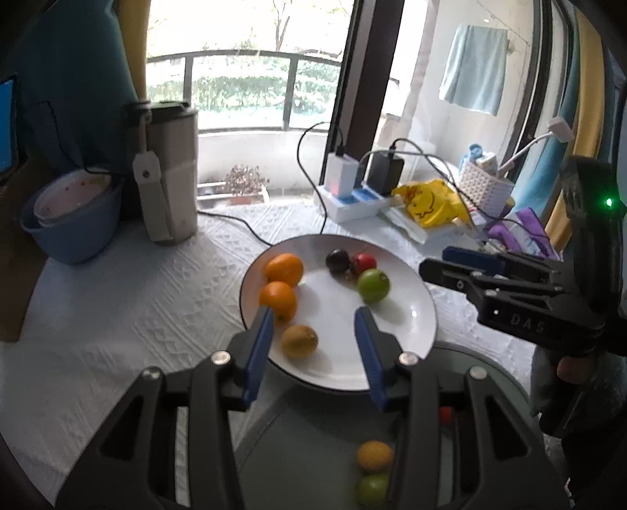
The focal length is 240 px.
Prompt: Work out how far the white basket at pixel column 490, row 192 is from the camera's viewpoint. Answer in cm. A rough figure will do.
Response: around 35 cm

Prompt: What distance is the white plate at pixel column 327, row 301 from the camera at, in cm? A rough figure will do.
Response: around 23 cm

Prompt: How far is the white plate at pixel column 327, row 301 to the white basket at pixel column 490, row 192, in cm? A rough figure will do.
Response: around 38 cm

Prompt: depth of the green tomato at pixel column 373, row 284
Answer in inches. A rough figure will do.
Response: around 9 in

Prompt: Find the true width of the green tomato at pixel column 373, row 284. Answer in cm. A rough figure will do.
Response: around 3 cm

